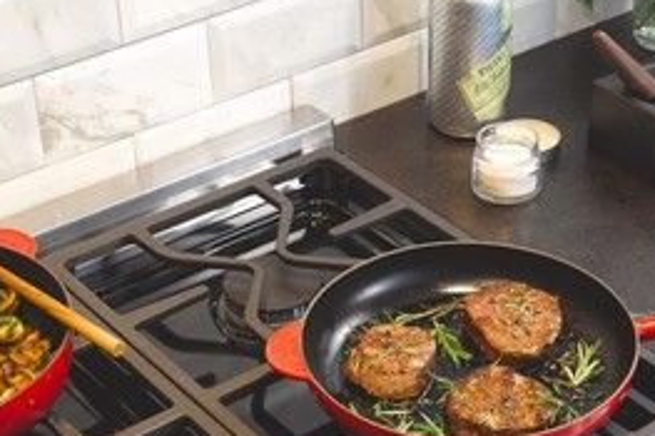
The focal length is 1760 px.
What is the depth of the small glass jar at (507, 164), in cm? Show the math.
Edges: (506, 122), (506, 207)
True size: about 8.8 cm
Size in pixels = 207 - 122 = 85 px
Depth = focal length * true size / size in pixels = 1760 * 8.8 / 85 = 182.2 cm
